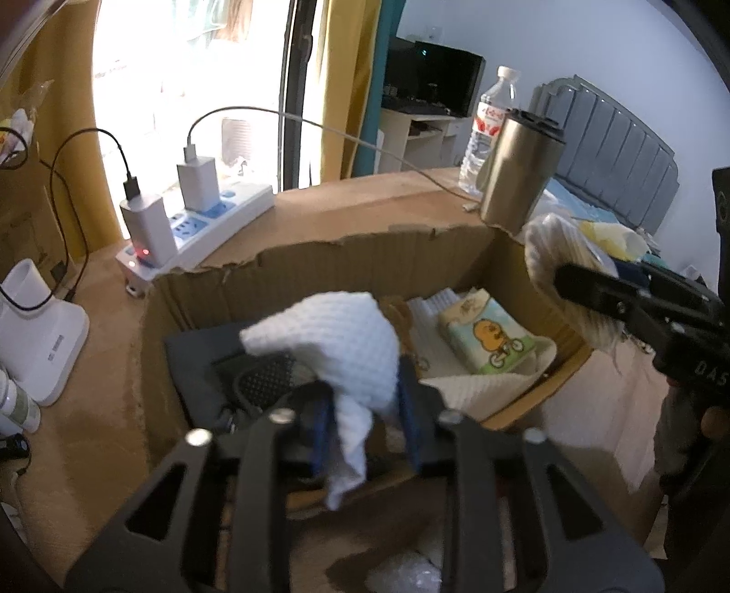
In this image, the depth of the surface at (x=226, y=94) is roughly 104.2 centimeters.
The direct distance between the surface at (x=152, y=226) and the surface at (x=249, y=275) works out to 10.5 centimeters.
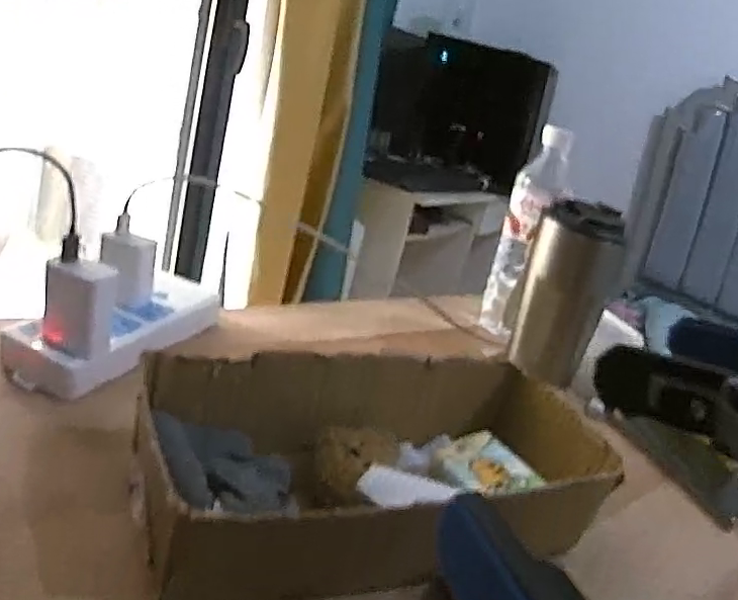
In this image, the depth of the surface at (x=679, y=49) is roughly 197.9 centimeters.
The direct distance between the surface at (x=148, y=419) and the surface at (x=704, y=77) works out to 238.6 centimeters.
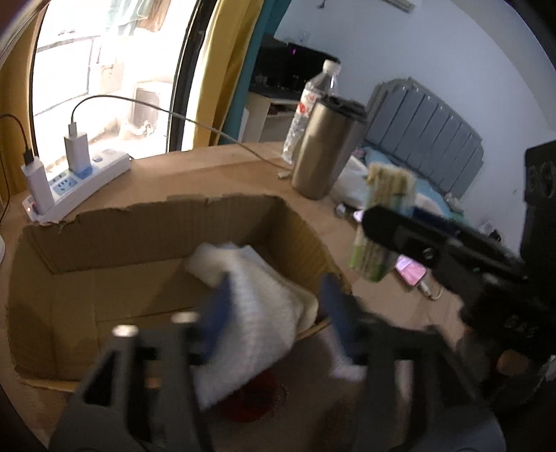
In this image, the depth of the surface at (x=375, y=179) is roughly 10.0 centimeters.
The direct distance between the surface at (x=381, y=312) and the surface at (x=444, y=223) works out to 15.9 centimeters.
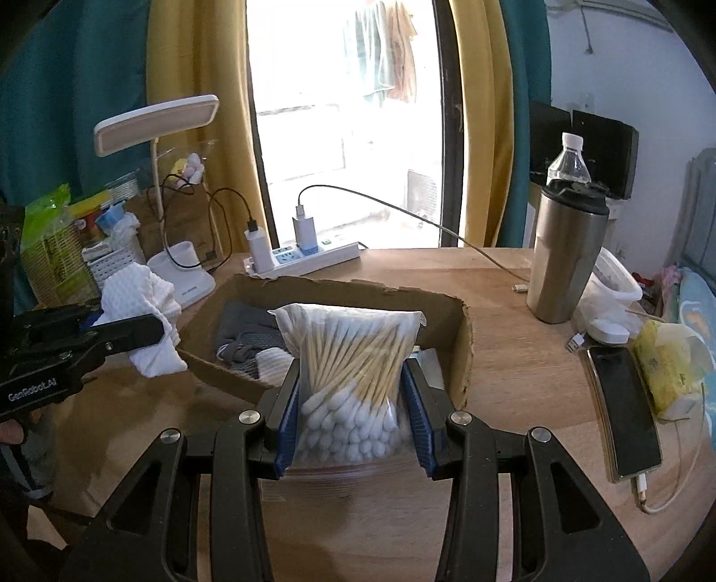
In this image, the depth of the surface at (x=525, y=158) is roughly 79.3 centimeters.
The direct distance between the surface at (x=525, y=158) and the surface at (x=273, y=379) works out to 108.0 centimeters.
